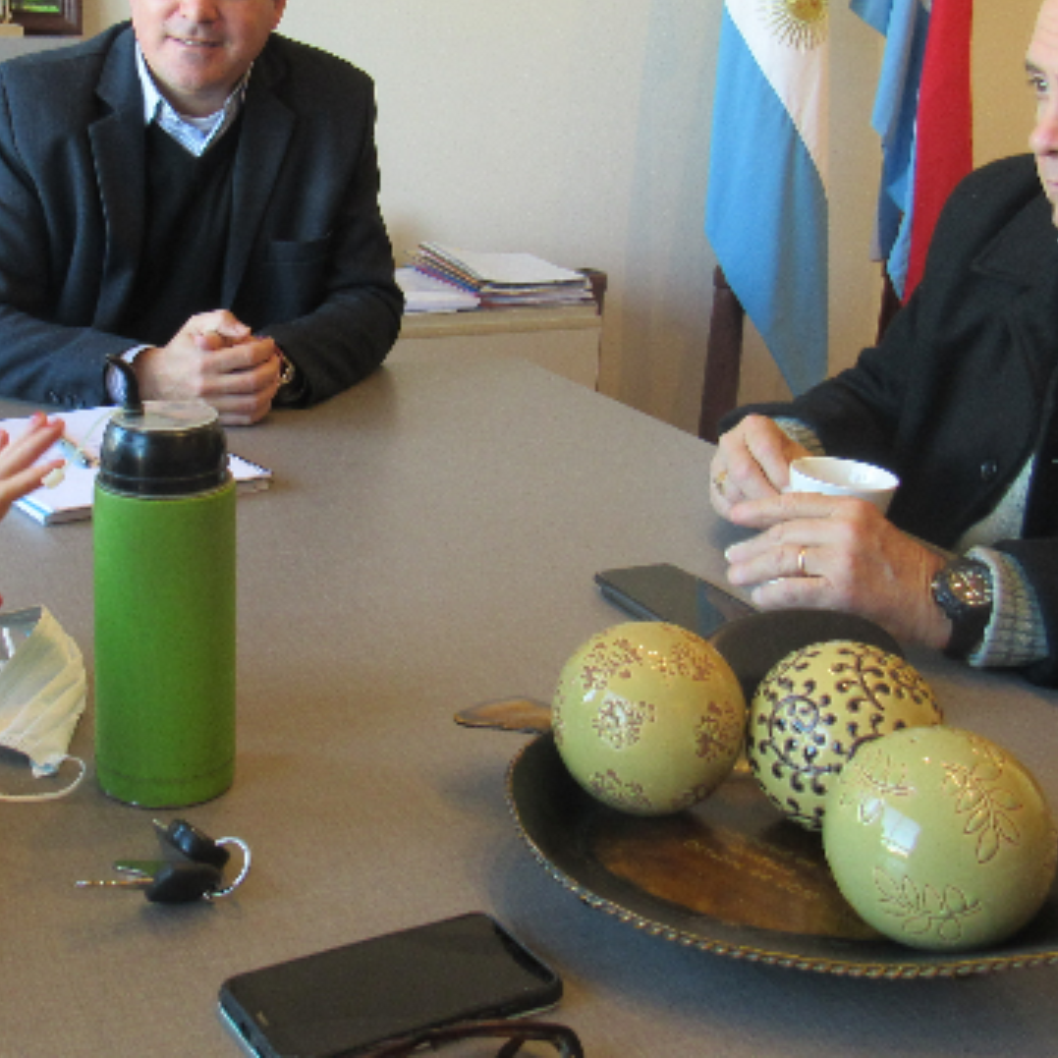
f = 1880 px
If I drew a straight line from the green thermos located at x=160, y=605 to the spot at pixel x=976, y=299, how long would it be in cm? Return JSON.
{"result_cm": 114.3}
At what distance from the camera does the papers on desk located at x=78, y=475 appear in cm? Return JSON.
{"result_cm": 172.8}
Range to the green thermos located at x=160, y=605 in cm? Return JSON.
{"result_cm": 110.0}
